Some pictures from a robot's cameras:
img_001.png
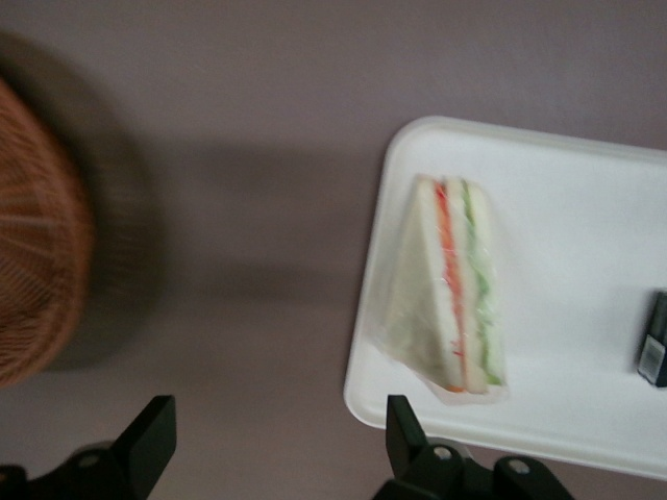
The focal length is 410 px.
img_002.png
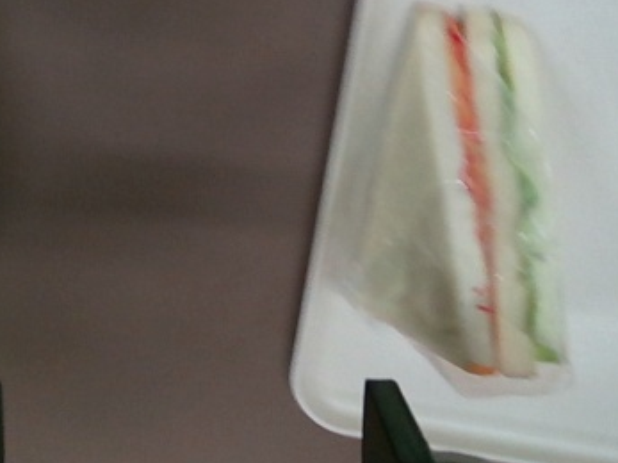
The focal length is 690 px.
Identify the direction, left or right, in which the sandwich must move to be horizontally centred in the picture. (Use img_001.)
left
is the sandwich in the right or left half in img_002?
right
